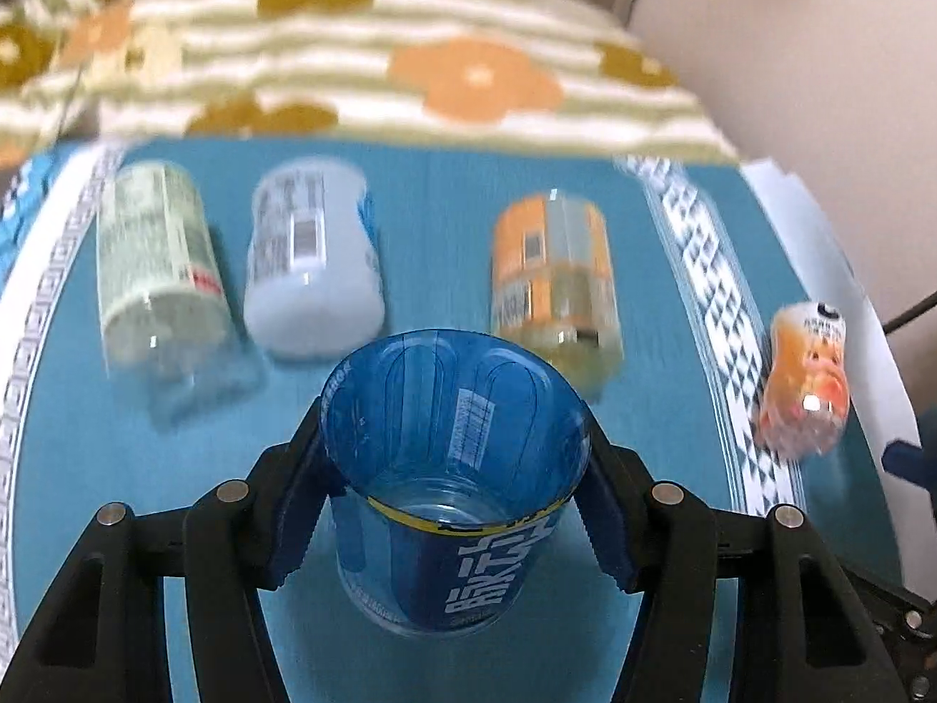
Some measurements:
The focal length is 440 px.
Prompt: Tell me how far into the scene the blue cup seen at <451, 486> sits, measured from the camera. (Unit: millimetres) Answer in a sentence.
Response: The range from the camera to the blue cup seen at <451, 486> is 129 mm.

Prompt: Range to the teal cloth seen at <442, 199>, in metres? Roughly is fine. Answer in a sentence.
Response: The distance from the camera to the teal cloth seen at <442, 199> is 0.27 m.

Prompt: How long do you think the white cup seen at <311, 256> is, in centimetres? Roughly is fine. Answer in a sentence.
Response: Tip to tip, the white cup seen at <311, 256> measures about 9 cm.

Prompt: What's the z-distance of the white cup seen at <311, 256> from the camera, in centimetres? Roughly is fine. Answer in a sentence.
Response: The depth of the white cup seen at <311, 256> is 16 cm.

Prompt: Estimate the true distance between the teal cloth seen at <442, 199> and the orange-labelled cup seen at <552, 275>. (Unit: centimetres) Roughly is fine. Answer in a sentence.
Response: A straight line from the teal cloth seen at <442, 199> to the orange-labelled cup seen at <552, 275> would be 11 cm long.

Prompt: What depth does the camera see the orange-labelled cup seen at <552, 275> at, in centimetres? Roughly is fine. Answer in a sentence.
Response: The distance from the camera to the orange-labelled cup seen at <552, 275> is 18 cm.

